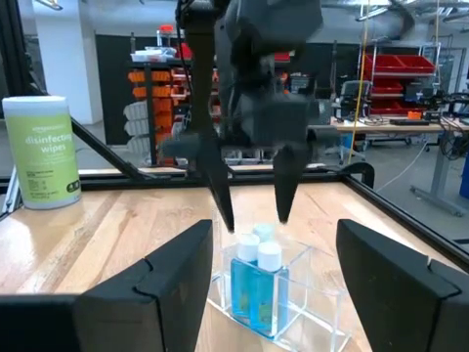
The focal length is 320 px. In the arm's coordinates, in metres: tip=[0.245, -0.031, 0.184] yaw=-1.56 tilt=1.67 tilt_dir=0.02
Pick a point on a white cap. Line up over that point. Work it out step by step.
White cap: at (270, 250)
Going straight down, the gripper lands: below the picture
Gap right in the picture ≈ 0.014 m
Gap up in the picture ≈ 0.172 m
Picture right, in the arm's axes = (cos(yaw), sin(yaw)) = (cos(-1.56), sin(-1.56)) = (0.011, -1.000)
Picture up, in the arm's axes = (-sin(yaw), cos(yaw)) = (1.000, 0.011)
Move = gap right × picture right + gap up × picture up = 0.014 × (0.011, -1.000) + 0.172 × (1.000, 0.011) = (0.172, -0.012) m
Target = tip + move = (0.245, -0.031) + (0.172, -0.012) = (0.417, -0.043) m
Length of the move = √(0.172² + (-0.012)²) = 0.172 m
Lined up before moving (within 0.02 m)? 0.172 ≥ 0.02, so no
